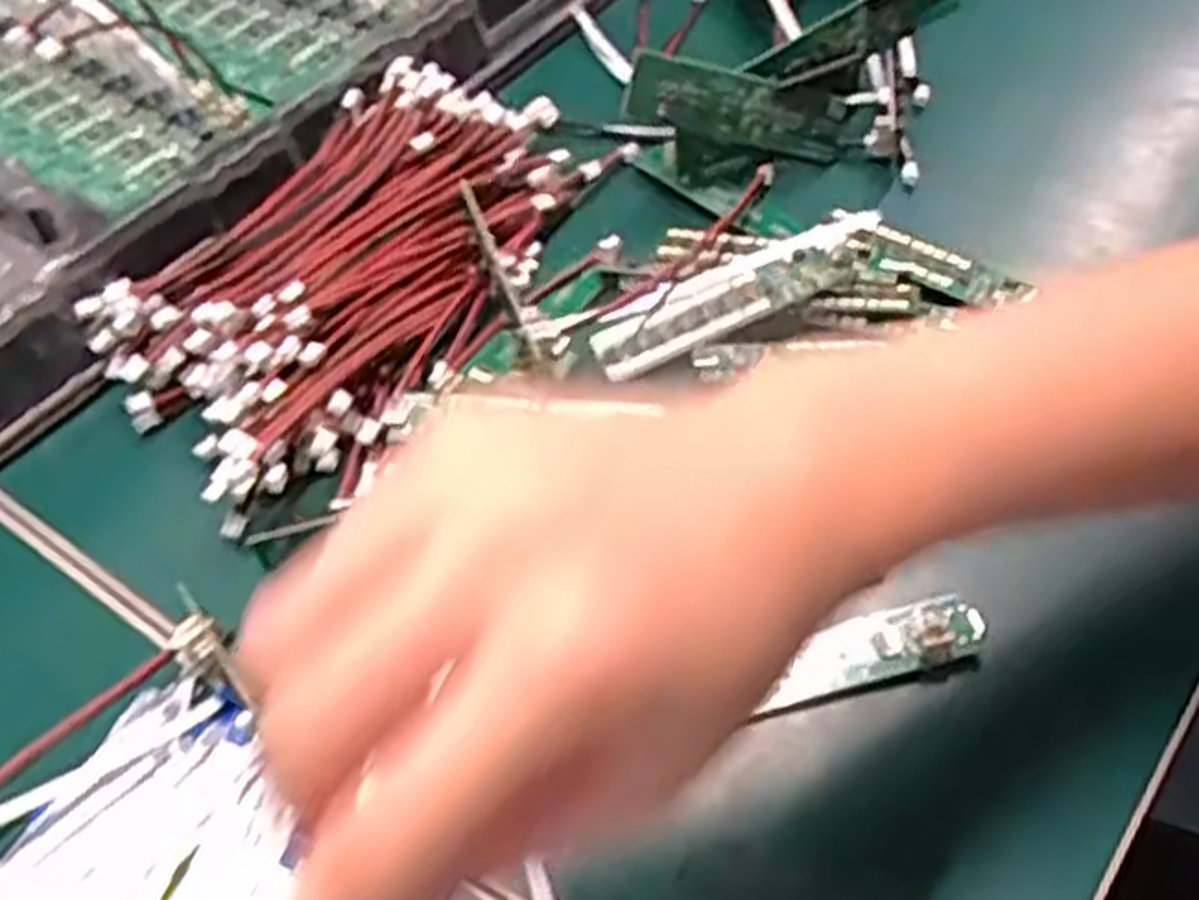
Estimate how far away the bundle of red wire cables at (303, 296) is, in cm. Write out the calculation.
Edge pixels: (137, 432), (556, 106)
Physical size ≈ 18.0 cm
Size in the image = sqrt((556 - 137)^2 + (432 - 106)^2) = 531 px
Focal length ≈ 1170 px
Depth = focal length * physical size / size in the image = 1170 * 18.0 / 531 = 39.7 cm
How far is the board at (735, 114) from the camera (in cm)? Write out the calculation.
Edge pixels: (627, 86), (847, 141)
Physical size ≈ 8.1 cm
Size in the image = sqrt((847 - 627)^2 + (141 - 86)^2) = 227 px
Depth = focal length * physical size / size in the image = 1170 * 8.1 / 227 = 41.7 cm
